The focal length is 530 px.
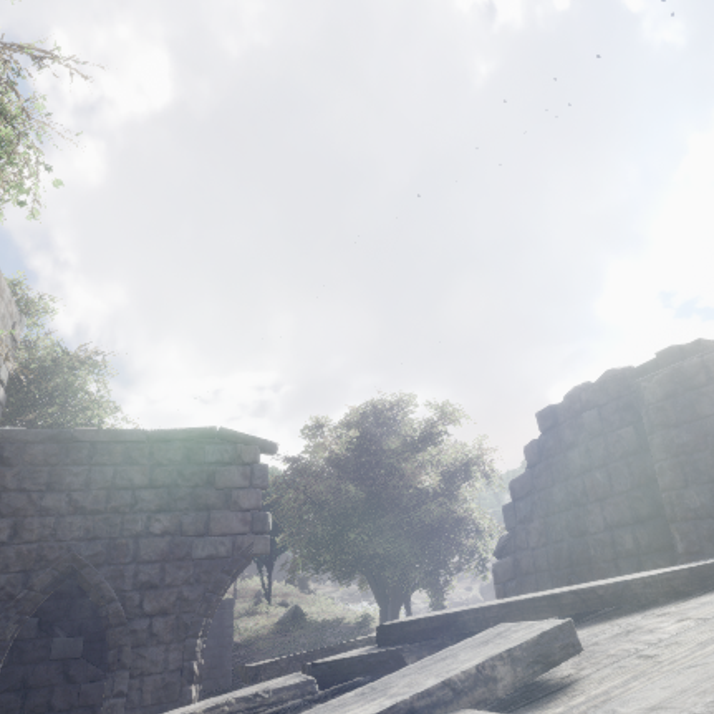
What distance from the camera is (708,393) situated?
5852mm

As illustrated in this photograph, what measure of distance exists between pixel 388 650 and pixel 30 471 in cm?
885

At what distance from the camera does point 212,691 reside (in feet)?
69.9

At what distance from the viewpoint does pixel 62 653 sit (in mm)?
11390

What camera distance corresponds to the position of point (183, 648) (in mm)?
9475

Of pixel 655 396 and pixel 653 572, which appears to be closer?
pixel 653 572

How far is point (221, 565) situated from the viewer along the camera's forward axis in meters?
10.1

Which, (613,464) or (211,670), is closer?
(613,464)

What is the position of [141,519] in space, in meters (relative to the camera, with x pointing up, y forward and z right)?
(-2.84, 10.07, -3.73)

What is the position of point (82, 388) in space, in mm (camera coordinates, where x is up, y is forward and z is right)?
(-824, 15940, -7622)

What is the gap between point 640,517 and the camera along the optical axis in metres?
7.13

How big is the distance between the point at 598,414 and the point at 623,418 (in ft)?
1.55

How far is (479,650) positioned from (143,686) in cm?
906

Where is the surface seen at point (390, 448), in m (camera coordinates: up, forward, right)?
(-3.27, 19.53, 1.33)

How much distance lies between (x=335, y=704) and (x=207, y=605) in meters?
8.80

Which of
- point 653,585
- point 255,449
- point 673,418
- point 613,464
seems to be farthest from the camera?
point 255,449

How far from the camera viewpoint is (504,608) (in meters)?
3.18

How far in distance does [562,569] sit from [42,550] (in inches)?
335

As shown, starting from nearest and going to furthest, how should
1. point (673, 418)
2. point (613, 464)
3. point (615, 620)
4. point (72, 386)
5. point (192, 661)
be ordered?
point (615, 620)
point (673, 418)
point (613, 464)
point (192, 661)
point (72, 386)

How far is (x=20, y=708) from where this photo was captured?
35.9ft

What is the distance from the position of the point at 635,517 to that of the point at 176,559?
25.1ft

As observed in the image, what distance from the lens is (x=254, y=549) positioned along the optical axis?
10.3 m

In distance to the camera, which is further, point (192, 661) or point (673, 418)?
point (192, 661)
